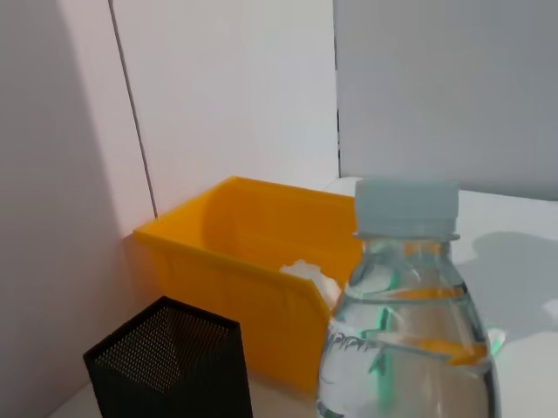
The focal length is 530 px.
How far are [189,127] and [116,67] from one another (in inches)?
4.10

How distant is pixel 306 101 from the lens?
2.334 feet

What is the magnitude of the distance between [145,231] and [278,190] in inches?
5.29

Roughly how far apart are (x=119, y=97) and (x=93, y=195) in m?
0.085

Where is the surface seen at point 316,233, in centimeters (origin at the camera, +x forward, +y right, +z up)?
(50.8, 4.2, -2.2)

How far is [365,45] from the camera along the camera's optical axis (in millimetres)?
737

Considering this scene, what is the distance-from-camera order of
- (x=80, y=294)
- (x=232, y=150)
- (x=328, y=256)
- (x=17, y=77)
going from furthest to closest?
(x=232, y=150) → (x=328, y=256) → (x=80, y=294) → (x=17, y=77)

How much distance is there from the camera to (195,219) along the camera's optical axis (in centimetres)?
51.2

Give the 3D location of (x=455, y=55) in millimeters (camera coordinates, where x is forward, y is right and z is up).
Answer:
(692, 236, 202)

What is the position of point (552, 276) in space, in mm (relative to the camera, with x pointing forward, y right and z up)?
(550, 287, -67)

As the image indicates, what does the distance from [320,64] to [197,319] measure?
0.468 m

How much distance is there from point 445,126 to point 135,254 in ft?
1.534

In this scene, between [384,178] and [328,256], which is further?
[384,178]

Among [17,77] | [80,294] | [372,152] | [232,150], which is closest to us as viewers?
[17,77]

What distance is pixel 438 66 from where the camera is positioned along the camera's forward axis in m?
0.707

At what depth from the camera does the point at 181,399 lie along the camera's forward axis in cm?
30.7

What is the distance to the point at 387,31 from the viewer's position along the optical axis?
0.716m

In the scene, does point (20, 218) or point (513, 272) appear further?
point (513, 272)

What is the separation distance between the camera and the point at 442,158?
2.490 ft

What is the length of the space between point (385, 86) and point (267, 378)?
1.523ft

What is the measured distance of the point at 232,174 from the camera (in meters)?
0.598

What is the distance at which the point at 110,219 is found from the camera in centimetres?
46.0

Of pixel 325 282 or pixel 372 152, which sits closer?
pixel 325 282
